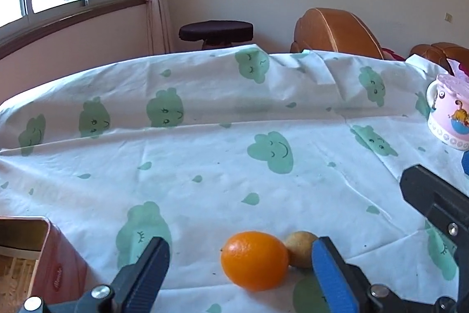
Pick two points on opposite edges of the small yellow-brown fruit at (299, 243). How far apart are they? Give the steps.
Actual size: about 2.3 cm
Edge pixels: (294, 267), (302, 231)
Size in pixels = sqrt((302 - 294)^2 + (267 - 231)^2) = 37 px
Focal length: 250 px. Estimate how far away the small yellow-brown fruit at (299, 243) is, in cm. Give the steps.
Depth = focal length * actual size / size in pixels = 250 * 2.3 / 37 = 15.5 cm
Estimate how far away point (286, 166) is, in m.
0.230
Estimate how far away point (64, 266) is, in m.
0.120
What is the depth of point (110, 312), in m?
0.066
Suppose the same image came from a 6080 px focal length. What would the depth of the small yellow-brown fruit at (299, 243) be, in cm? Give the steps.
Depth = focal length * actual size / size in pixels = 6080 * 2.3 / 37 = 377.9 cm
